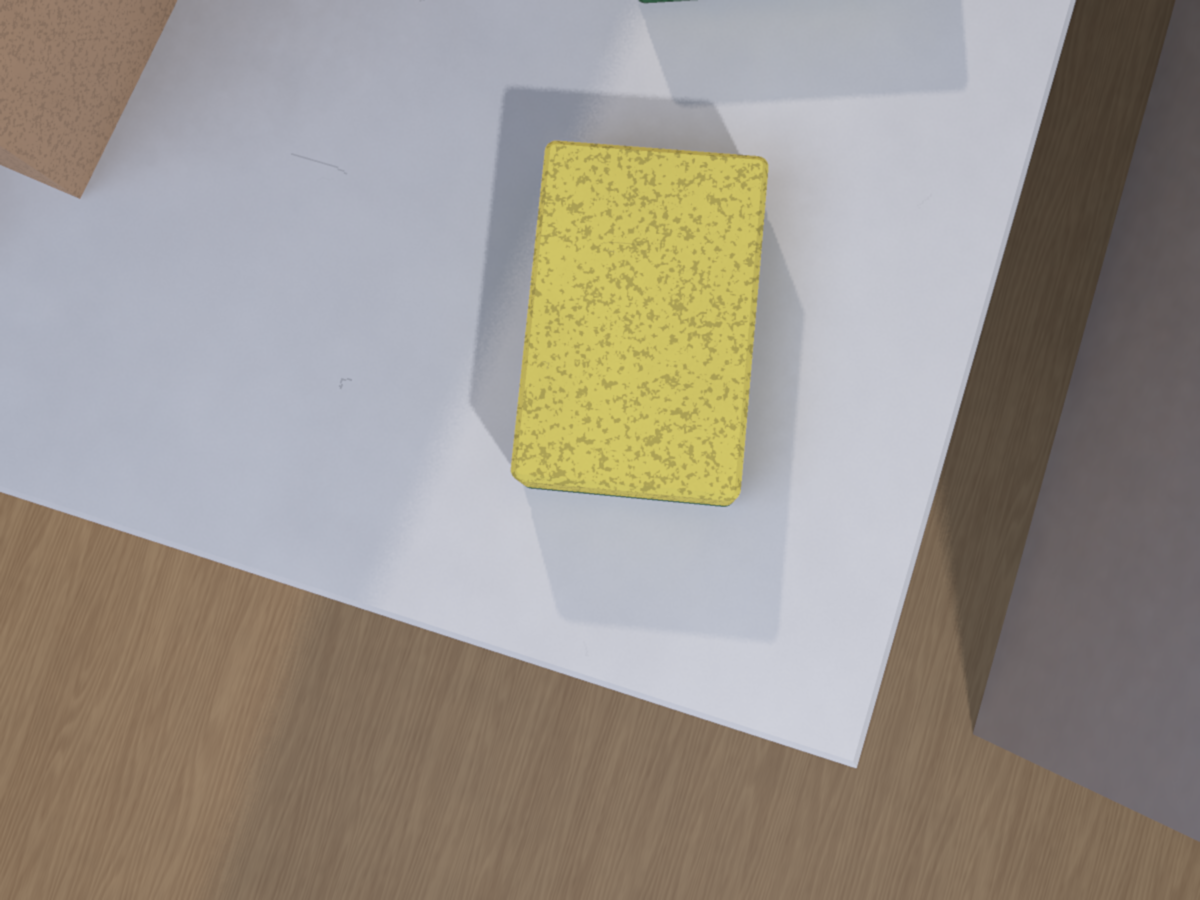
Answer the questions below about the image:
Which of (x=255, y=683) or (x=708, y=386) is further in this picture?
(x=255, y=683)

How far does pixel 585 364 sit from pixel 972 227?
0.141m

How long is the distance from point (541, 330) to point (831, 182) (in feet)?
0.378

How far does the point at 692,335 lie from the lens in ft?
1.190

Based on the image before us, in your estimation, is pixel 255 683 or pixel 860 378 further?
pixel 255 683

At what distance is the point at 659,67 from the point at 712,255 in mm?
84

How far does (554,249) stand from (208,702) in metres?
0.969

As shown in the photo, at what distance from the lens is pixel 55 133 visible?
1.259 ft

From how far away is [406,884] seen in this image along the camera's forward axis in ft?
3.832

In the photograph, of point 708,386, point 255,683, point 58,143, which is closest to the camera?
point 708,386

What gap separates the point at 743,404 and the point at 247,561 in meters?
0.173

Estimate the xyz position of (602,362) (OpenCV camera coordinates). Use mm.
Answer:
(1, -27, 363)

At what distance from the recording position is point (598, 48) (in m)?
0.408

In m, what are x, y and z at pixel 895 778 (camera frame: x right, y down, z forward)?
(0.290, 0.322, 1.156)

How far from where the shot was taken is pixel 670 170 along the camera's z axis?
36.9cm

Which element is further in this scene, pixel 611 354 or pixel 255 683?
pixel 255 683

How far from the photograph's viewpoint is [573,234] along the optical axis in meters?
0.368

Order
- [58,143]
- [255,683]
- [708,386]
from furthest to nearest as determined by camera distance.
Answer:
[255,683] > [58,143] > [708,386]

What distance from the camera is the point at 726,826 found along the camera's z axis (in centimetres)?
115.9

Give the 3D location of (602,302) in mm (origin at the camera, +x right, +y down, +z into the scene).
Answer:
(1, -46, 365)

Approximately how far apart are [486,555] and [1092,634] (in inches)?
27.32

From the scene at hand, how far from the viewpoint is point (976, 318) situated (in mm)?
391

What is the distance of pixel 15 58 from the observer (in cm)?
35.2
